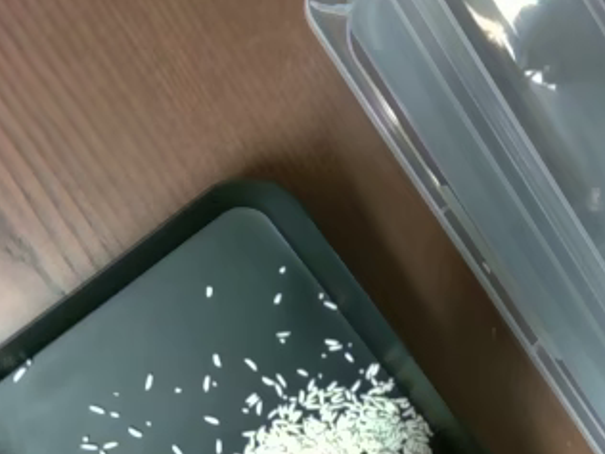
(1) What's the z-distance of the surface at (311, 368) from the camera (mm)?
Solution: 284
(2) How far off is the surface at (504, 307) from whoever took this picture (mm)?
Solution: 298
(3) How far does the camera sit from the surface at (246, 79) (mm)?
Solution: 284
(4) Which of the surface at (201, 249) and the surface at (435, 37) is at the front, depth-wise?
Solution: surface at (435, 37)
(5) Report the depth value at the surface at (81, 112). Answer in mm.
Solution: 274
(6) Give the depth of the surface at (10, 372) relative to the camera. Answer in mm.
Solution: 266
